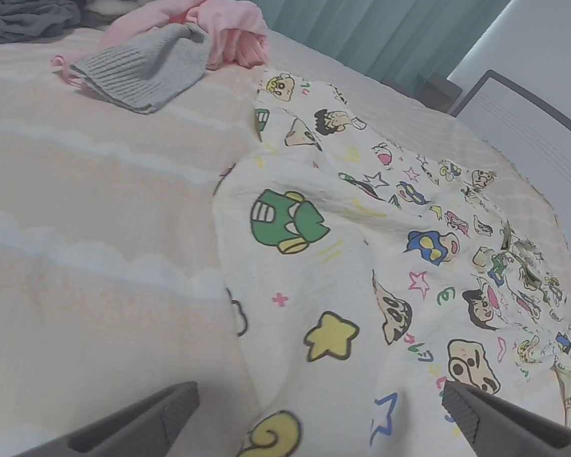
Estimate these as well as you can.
The spot at pixel x=153, y=222 sits 13 cm from the camera.
The z-distance from the camera to the spot at pixel x=474, y=378 is 12 cm.
Along the camera's viewing axis, the spot at pixel x=435, y=104 is 141 cm out.
Ranking the spot at pixel x=263, y=184 and the spot at pixel x=166, y=106 by depth, the farther comes out as the spot at pixel x=166, y=106.
Out of the spot at pixel x=450, y=363 and the spot at pixel x=390, y=59, closest to the camera is the spot at pixel x=450, y=363.
